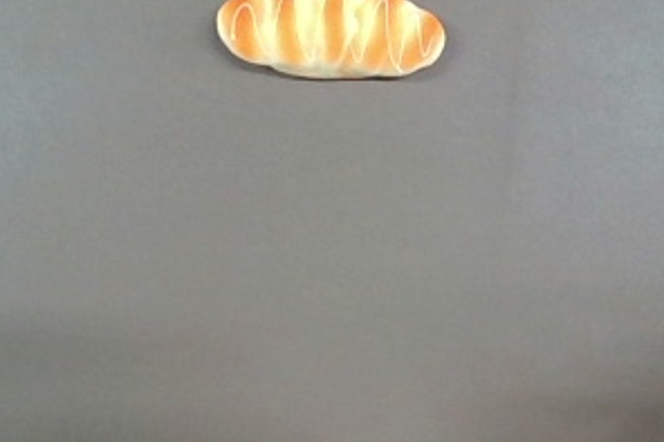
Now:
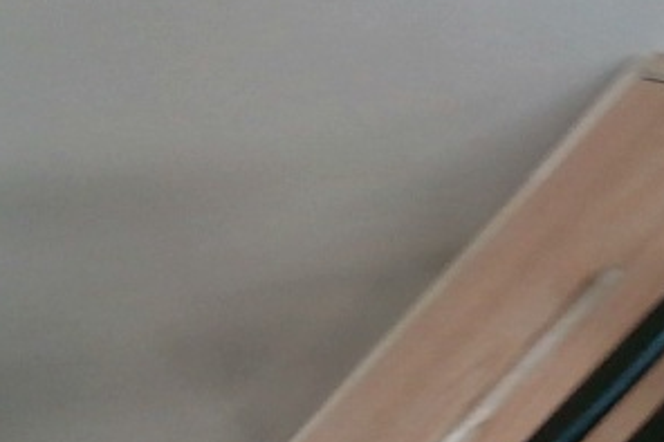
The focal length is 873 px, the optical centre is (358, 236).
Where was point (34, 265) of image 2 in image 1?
[347, 331]
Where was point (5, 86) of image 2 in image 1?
[371, 173]
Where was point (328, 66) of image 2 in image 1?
[644, 215]
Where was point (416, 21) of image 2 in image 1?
out of view
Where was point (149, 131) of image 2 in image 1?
[478, 237]
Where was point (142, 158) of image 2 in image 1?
[466, 258]
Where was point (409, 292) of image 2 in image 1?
out of view
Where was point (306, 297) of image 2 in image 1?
[575, 415]
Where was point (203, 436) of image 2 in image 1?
out of view
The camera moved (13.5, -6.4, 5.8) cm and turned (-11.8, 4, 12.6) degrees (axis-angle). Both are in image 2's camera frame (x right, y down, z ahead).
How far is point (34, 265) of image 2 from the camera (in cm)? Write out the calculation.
Same point in image 1: (347, 331)
Lens distortion: small
Corrected for the turn = (347, 331) rotated by (11.8, -4, -12.6) degrees = (287, 159)
Parallax in x = 287 - 34 = 253 px
Pixels from centre = 287 - 358 = -71 px
Depth = (focal length × move right - pixels from centre × move ahead) / parallax = (873 × 13.5 - (-71) × 5.8) / 253 = (11785.5 - (-411.8)) / 253 = 12197.3 / 253 = 48.2 cm
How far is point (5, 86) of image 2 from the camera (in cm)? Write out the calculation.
Same point in image 1: (371, 173)
Lens distortion: small
Corrected for the turn = (371, 173) rotated by (11.8, -4, -12.6) degrees = (275, -7)
Parallax in x = 275 - 5 = 270 px
Pixels from centre = 275 - 358 = -83 px
Depth = (focal length × move right - pixels from centre × move ahead) / parallax = (873 × 13.5 - (-83) × 5.8) / 270 = (11785.5 - (-481.4)) / 270 = 12266.9 / 270 = 45.4 cm
